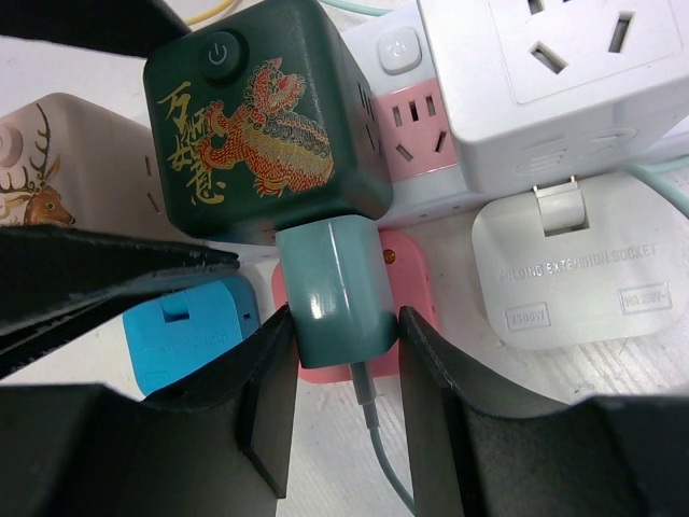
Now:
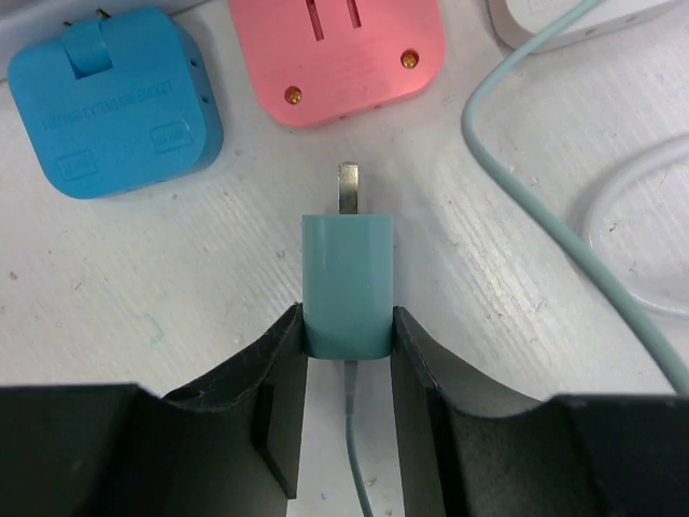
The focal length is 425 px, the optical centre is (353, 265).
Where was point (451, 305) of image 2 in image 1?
hidden
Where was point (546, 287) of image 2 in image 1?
hidden
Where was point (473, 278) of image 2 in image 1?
hidden
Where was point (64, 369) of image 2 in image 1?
hidden
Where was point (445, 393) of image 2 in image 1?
on the gripper
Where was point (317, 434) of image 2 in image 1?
out of view
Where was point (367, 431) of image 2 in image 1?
out of view
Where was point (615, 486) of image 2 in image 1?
on the gripper
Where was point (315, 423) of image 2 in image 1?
out of view
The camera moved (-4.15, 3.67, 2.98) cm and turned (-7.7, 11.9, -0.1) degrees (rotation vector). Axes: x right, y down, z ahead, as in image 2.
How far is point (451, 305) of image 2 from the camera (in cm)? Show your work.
In image 1: hidden, so can't triangulate
Depth ~ 15.8 cm
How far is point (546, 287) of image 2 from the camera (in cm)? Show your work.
In image 1: hidden, so can't triangulate
Depth ~ 15.3 cm
